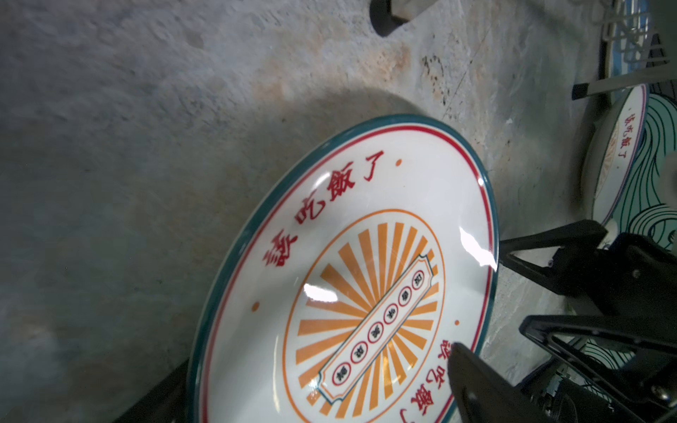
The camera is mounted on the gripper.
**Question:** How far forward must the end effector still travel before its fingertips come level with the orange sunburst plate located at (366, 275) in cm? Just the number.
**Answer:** 4.0

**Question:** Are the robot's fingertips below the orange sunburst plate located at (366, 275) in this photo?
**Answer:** yes

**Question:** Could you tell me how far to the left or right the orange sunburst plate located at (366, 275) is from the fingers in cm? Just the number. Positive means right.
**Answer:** +1.8

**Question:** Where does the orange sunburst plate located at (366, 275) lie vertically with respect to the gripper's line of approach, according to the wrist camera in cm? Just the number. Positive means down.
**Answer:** -0.4

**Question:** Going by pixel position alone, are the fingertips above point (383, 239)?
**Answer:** no

